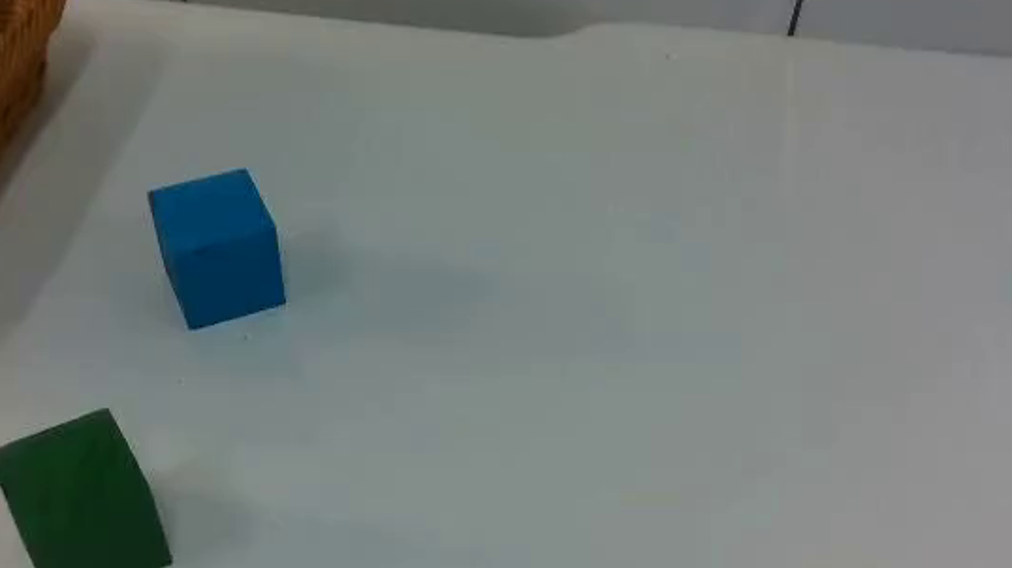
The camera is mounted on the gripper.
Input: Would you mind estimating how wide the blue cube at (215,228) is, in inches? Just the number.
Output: 2
